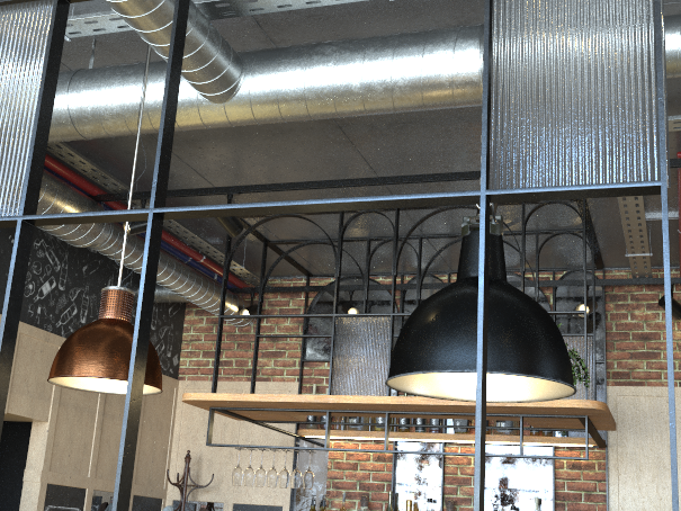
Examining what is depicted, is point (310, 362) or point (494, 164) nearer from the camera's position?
point (494, 164)

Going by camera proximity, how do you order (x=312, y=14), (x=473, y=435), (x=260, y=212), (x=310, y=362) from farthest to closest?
(x=310, y=362)
(x=473, y=435)
(x=312, y=14)
(x=260, y=212)

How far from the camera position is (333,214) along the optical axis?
19.7 feet

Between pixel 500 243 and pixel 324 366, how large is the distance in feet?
14.6

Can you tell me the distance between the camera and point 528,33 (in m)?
2.01

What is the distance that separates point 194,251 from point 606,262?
8.98 feet

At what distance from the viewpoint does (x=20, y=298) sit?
2251 mm

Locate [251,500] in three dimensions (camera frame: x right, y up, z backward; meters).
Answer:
(-0.63, -1.74, -7.08)

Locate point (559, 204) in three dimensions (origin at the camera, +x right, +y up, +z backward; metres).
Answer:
(1.23, 0.29, -5.60)

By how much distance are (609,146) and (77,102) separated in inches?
97.2

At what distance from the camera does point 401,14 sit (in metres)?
3.70

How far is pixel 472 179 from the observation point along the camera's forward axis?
4827mm

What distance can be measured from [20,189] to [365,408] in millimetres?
3370

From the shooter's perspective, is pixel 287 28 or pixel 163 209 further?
pixel 287 28

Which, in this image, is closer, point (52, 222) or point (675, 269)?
point (52, 222)

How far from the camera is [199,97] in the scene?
3.63 metres

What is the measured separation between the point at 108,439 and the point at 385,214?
242cm

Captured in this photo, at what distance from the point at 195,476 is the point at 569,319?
2912 mm

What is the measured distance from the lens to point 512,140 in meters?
1.96

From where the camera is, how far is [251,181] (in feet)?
18.2

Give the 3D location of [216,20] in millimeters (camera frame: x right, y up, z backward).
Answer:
(-483, 910, -3818)

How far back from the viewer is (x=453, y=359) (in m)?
2.59

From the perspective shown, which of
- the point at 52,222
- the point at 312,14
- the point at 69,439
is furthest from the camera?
the point at 69,439
